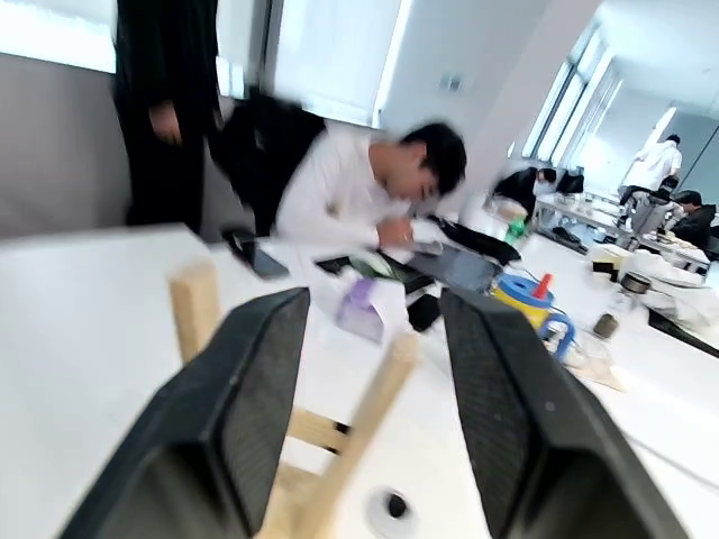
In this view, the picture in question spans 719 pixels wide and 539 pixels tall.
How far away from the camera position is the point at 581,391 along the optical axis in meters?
0.060

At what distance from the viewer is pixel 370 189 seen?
109.2cm

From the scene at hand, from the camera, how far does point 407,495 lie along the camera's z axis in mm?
401

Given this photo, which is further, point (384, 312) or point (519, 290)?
point (384, 312)

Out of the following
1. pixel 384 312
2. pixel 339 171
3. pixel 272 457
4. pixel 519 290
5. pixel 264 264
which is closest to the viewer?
pixel 272 457

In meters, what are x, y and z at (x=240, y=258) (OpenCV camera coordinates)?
(-0.287, -0.063, 0.791)

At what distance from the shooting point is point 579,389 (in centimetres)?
6.0

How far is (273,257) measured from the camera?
0.839m

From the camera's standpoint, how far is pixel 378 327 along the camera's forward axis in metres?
0.634

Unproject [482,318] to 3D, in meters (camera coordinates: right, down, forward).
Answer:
(0.025, 0.007, 0.072)

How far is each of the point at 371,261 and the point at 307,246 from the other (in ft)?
0.614

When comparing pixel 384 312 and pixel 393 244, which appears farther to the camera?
pixel 393 244

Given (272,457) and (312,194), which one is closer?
(272,457)

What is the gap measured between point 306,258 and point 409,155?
0.453m

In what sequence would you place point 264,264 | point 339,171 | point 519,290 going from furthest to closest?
point 339,171, point 264,264, point 519,290

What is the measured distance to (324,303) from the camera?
2.390 feet

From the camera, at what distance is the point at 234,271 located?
2.428 feet

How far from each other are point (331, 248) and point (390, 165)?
321 millimetres

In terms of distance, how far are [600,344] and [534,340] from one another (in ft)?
3.304

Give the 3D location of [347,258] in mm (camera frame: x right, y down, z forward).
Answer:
(-46, -75, 933)

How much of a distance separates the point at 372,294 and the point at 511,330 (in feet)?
1.963

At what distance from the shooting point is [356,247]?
3.334ft

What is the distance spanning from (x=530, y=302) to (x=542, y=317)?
3.2 centimetres
